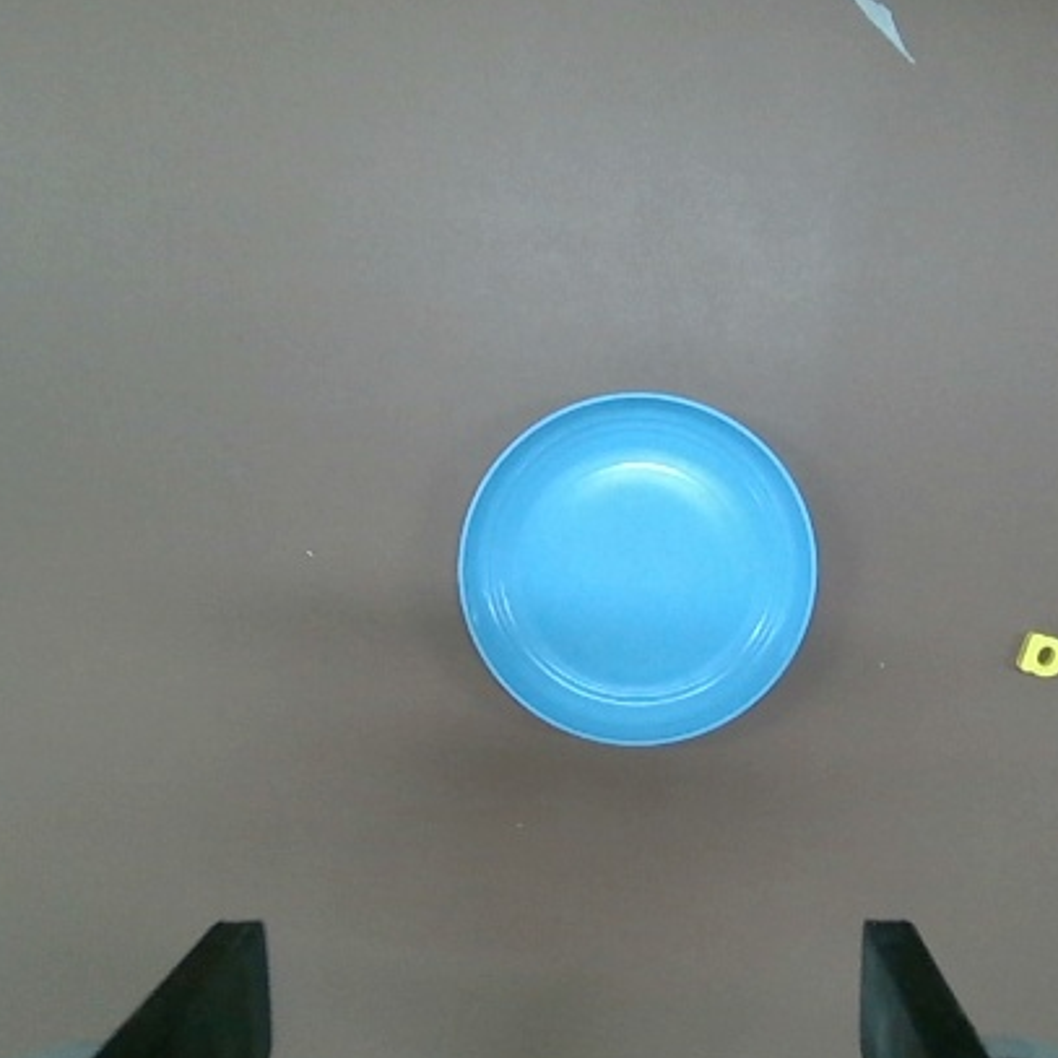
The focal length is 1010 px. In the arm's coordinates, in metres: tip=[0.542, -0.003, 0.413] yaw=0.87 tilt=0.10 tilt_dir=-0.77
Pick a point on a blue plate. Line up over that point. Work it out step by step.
Blue plate: at (638, 536)
Going straight down, the gripper lands at: (619, 538)
Offset right in the picture ≈ 0.011 m
Offset up in the picture ≈ 0.001 m
Picture right, in the arm's axes = (cos(yaw), sin(yaw)) = (cos(0.87), sin(0.87)) = (0.645, 0.764)
Picture up, in the arm's axes = (-sin(yaw), cos(yaw)) = (-0.764, 0.645)
Move = offset right × picture right + offset up × picture up = 0.011 × (0.645, 0.764) + 0.001 × (-0.764, 0.645) = (0.006, 0.009) m
Goal = tip + move = (0.542, -0.003) + (0.006, 0.009) = (0.548, 0.006) m
Length of the move = √(0.006² + 0.009²) = 0.011 m
Lined up before the move (within 0.02 m)? 0.011 < 0.02, so yes
